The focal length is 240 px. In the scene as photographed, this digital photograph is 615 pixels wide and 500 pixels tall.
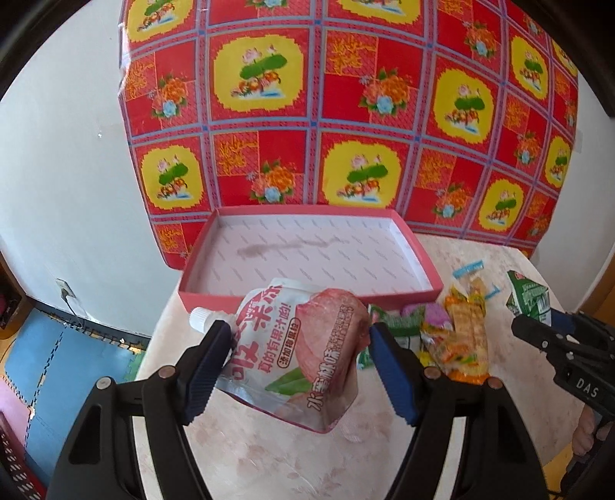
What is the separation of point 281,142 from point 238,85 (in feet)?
0.33

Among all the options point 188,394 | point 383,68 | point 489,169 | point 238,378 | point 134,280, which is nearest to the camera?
point 188,394

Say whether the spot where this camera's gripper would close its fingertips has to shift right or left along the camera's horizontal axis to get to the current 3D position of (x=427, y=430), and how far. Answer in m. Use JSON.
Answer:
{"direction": "right", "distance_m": 0.037}

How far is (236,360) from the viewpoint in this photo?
3.80 inches

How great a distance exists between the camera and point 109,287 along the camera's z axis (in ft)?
1.69

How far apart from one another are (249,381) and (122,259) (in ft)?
1.73

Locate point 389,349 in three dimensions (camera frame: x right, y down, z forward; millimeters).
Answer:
(39, 36, 89)

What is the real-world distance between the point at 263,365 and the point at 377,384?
0.13 m

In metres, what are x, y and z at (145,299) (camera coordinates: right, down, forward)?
(-0.407, 0.098, 0.529)

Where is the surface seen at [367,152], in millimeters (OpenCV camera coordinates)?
(97, -152, 290)

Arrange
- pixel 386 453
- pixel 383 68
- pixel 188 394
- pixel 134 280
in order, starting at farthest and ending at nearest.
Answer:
pixel 134 280, pixel 383 68, pixel 386 453, pixel 188 394

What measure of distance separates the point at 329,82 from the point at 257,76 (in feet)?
0.30

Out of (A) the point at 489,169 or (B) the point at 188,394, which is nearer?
(B) the point at 188,394

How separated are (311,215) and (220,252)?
145mm

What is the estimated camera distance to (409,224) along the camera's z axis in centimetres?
36.0

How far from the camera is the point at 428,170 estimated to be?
0.973 ft

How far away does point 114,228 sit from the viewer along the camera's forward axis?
386mm

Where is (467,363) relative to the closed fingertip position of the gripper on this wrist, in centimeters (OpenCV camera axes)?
(15.3, 5.6, 2.6)

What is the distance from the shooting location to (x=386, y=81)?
21.9cm

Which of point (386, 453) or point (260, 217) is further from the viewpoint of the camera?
point (260, 217)

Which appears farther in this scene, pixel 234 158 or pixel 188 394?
pixel 234 158

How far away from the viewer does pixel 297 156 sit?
300 millimetres

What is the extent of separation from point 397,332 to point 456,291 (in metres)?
0.13

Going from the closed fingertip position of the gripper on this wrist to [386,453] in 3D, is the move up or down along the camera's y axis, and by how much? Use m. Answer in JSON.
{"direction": "down", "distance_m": 0.112}

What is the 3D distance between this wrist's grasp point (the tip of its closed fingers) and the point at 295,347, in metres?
0.03

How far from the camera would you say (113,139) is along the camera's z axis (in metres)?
0.26

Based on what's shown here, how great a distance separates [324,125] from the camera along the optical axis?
0.27 meters
